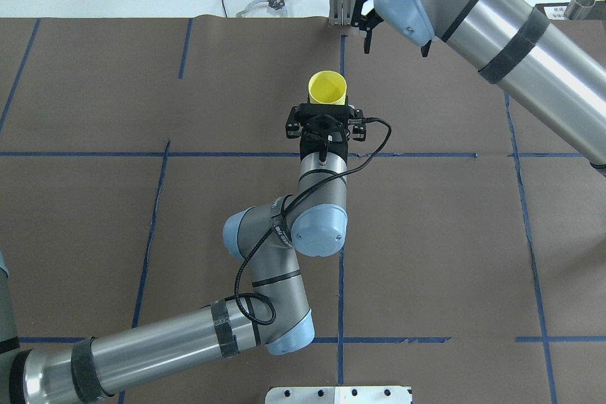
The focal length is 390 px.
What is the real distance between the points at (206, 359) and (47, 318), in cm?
45.3
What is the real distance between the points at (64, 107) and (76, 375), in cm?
72.3
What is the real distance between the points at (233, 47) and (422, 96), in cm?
49.7
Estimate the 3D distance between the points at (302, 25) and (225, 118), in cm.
32.9
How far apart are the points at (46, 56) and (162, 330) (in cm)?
87.6
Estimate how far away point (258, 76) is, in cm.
97.6
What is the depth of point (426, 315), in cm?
77.3
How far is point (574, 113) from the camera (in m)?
0.390
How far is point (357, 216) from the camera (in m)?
0.847
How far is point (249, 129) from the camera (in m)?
0.921
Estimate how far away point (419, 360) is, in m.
0.743
